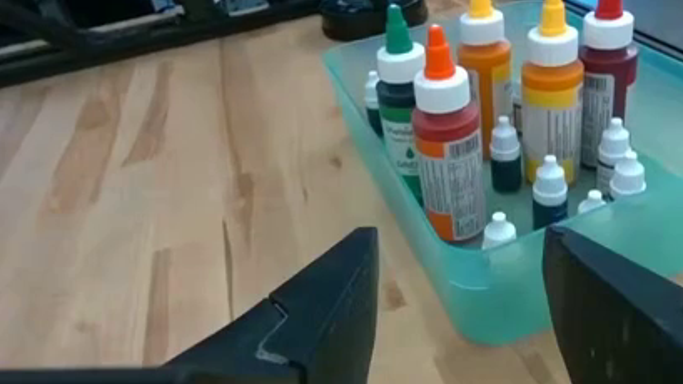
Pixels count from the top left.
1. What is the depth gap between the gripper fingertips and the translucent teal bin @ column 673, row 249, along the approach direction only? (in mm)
130 millimeters or so.
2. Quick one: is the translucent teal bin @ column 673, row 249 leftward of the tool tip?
Nope
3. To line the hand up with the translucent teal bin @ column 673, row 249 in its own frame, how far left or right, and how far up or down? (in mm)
It's 108 millimeters right and 71 millimeters down.
